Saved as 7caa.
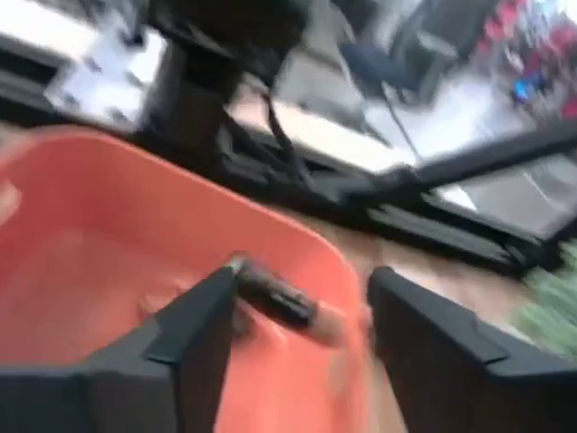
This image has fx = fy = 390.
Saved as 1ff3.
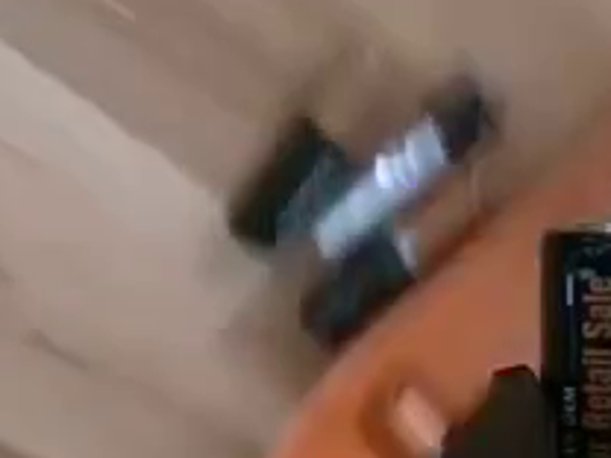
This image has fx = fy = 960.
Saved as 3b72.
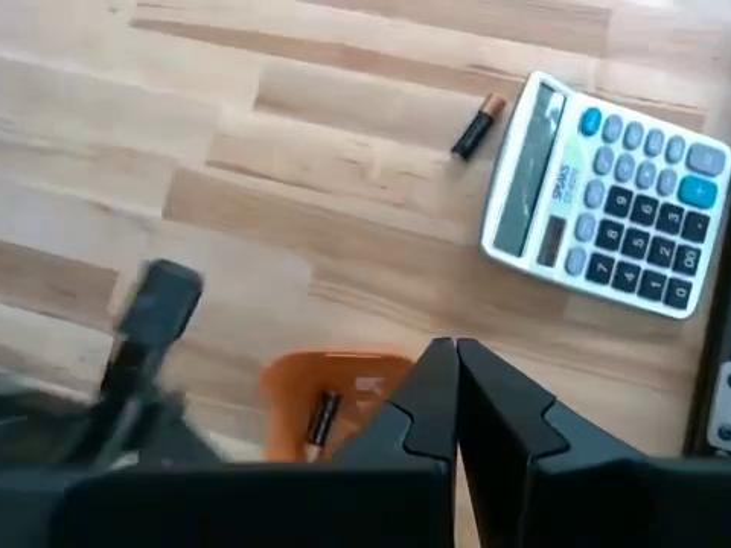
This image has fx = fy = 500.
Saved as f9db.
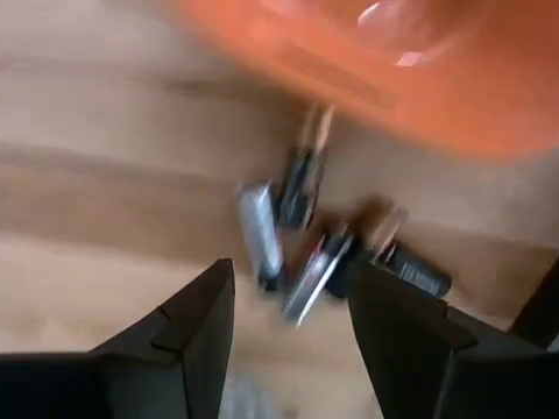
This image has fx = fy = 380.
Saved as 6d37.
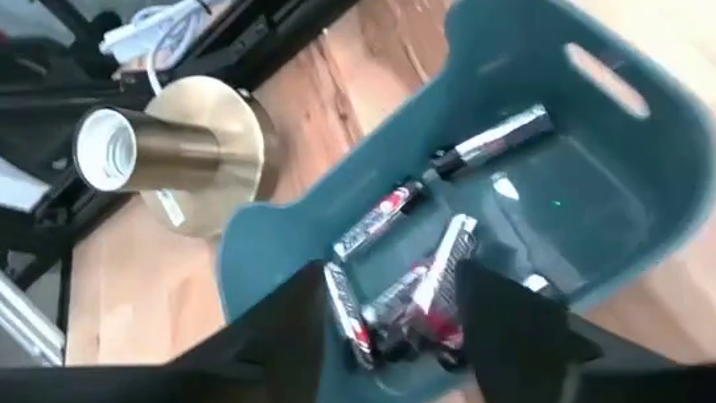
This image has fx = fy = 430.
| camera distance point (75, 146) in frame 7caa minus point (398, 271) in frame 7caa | -5.8 inches. |
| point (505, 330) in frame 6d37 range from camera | 3.1 inches. |
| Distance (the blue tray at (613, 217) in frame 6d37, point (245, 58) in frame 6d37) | 9.3 inches. |
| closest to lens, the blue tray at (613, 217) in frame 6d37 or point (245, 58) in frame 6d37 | The blue tray at (613, 217) in frame 6d37. |
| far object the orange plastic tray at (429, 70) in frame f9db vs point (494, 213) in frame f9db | Point (494, 213) in frame f9db. |
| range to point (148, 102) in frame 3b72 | 15.0 inches. |
